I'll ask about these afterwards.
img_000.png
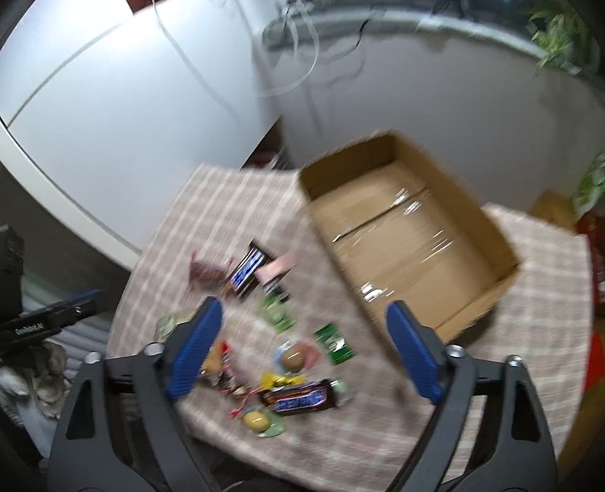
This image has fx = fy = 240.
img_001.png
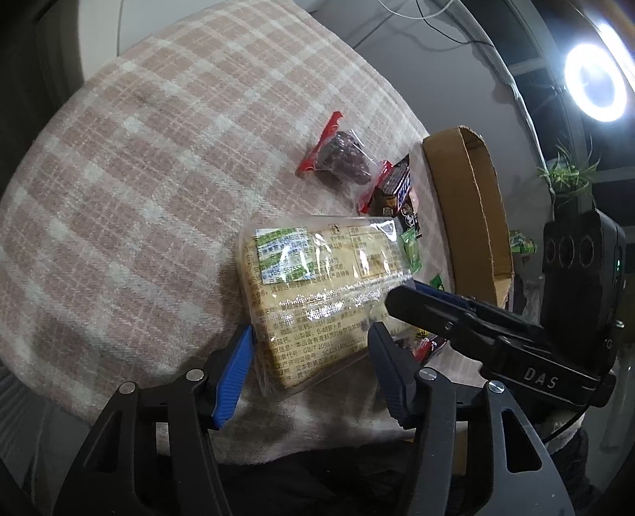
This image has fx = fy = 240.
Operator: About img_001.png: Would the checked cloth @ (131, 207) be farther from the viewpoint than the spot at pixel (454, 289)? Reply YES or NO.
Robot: NO
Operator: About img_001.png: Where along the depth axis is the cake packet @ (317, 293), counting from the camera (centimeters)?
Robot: 12.7
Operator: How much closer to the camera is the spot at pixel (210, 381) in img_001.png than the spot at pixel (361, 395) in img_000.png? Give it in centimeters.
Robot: 12.8
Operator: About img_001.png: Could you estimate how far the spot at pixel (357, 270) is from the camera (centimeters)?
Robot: 14.4
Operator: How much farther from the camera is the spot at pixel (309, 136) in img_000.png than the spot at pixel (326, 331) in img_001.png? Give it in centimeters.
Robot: 65.0
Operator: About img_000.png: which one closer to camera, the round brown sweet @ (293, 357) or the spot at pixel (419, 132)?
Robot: round brown sweet @ (293, 357)
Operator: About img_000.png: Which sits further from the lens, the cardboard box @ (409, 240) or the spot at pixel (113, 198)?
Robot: spot at pixel (113, 198)
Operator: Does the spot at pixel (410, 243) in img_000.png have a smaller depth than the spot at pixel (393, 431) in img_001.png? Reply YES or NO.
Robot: NO
